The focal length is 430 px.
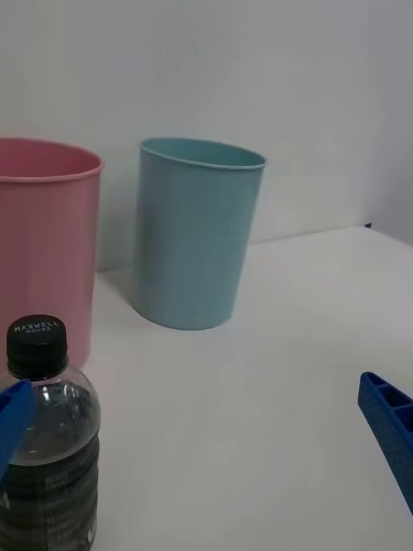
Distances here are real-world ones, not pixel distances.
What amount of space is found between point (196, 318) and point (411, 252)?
0.607 meters

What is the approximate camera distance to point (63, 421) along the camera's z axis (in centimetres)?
23.3

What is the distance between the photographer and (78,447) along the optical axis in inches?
9.51

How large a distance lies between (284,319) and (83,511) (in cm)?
41.1

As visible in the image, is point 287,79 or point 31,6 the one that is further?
point 287,79

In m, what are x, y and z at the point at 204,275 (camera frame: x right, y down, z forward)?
(-0.003, 0.000, 0.535)

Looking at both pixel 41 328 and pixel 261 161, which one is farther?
pixel 261 161

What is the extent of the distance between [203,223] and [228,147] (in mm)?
157

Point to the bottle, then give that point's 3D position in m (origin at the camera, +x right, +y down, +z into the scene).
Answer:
(43,456), at (-0.087, 0.097, 0.229)

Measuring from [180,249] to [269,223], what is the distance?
1.202 ft

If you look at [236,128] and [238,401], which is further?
[236,128]

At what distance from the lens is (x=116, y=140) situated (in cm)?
59.0

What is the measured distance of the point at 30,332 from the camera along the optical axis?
0.223 meters

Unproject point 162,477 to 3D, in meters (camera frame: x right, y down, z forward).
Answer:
(-0.037, 0.170, 0.365)

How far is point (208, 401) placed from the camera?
1.494ft

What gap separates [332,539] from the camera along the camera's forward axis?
1.077ft

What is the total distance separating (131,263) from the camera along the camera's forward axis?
702mm

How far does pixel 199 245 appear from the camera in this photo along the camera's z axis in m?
0.515
